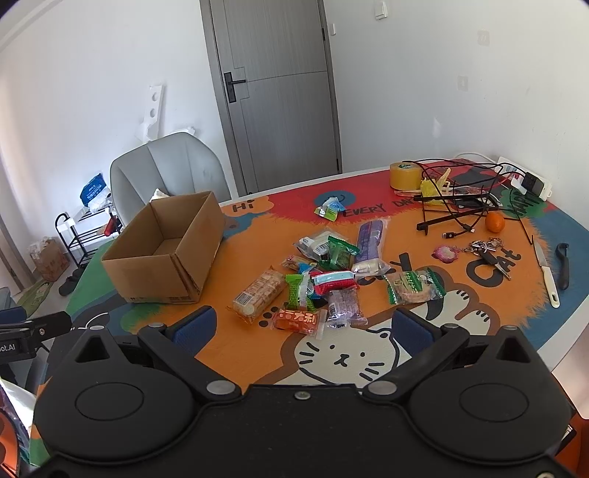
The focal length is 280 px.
Question: Which edge should a side-to-side scan start from, right or left, if the green-edged biscuit pack near (412, 287) is meant to come ahead of the orange packet near (298, 320)?
Answer: Right.

Question: After releasing the green-edged biscuit pack near (412, 287), which way in the camera image should the wrist move to get to the cracker pack near (258, 294), left or right?
Answer: Left.

Question: Which horizontal direction in the image must a gripper holding the cracker pack near (258, 294) go to deliver it to the purple pack near (372, 235), left or right?
Answer: Right.

